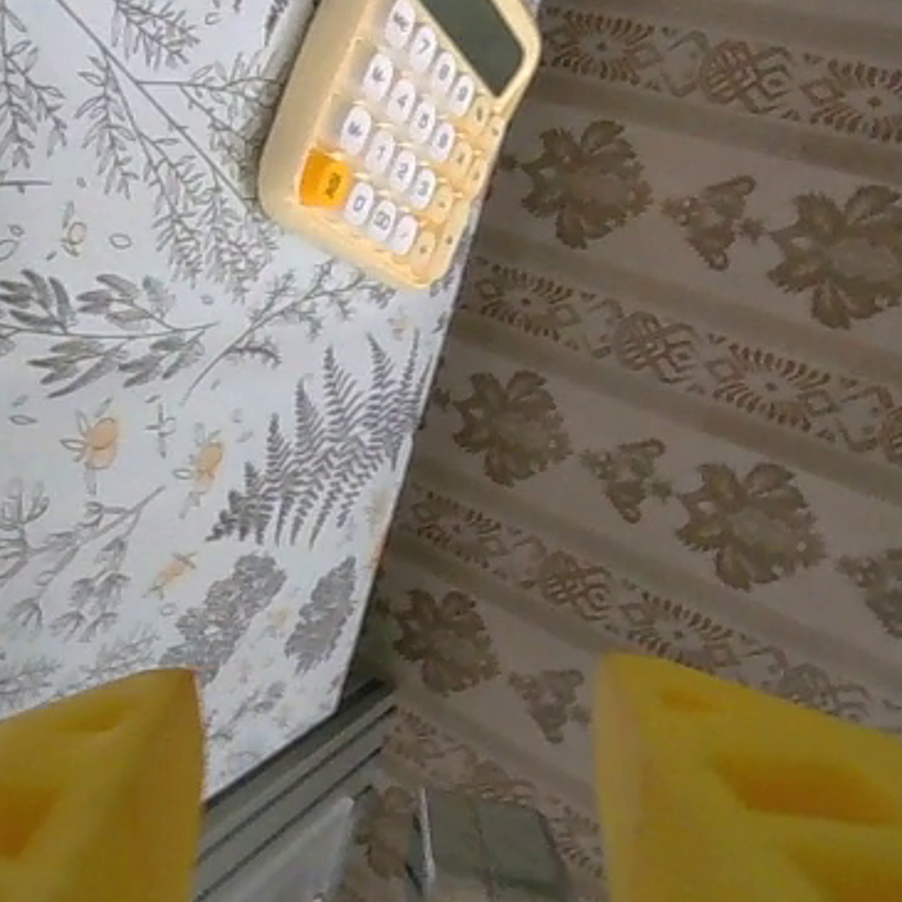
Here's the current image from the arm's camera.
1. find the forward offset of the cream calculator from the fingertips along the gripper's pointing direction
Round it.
26 cm
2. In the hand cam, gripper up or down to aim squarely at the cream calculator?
up
